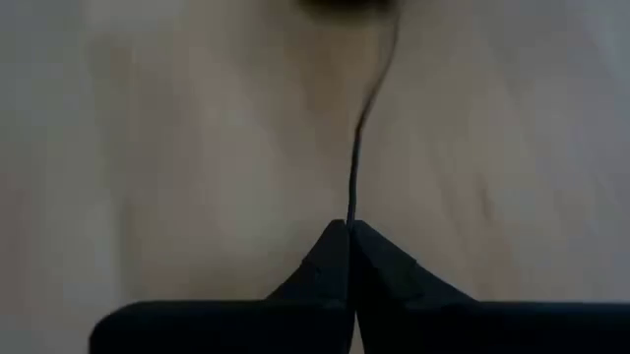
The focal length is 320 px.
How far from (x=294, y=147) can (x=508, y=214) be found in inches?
3.41

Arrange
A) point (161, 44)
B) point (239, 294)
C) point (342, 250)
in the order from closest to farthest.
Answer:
point (342, 250) < point (239, 294) < point (161, 44)

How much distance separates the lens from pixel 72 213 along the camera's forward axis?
12.3cm

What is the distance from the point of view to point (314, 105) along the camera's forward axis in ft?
0.433

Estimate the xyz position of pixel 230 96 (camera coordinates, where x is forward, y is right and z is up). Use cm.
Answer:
(13.3, -3.6, 3.4)

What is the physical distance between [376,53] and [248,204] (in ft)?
0.272

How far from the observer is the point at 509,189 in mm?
124

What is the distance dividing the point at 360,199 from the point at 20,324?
0.131m

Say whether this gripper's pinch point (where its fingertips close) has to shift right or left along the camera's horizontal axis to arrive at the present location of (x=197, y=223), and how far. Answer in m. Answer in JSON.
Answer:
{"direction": "left", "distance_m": 0.057}

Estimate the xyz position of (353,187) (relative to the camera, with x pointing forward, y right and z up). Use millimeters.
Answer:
(125, 14, -3)

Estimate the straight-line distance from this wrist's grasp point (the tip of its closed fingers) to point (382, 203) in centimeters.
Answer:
2.2

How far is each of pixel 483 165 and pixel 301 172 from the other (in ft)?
0.236

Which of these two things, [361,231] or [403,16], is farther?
[403,16]

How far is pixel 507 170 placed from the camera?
12.6 cm

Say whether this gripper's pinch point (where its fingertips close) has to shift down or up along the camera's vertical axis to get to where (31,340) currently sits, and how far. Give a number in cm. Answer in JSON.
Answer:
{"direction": "down", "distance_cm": 3.9}

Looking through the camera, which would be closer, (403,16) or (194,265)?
(194,265)

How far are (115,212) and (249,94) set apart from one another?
0.229ft

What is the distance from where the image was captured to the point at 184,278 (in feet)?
0.385

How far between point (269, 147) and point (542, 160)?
0.109 m

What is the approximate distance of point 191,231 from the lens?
0.397 ft

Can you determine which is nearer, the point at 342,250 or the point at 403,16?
the point at 342,250

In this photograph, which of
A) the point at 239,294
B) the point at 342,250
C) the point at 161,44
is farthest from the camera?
the point at 161,44

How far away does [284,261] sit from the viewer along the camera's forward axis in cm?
11.9

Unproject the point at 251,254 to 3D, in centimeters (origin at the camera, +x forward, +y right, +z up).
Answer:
(11.9, -2.5, -2.8)

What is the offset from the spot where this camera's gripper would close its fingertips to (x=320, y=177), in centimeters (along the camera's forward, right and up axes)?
(1.6, -1.0, 1.9)

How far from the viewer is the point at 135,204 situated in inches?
4.86

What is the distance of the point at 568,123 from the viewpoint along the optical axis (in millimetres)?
130
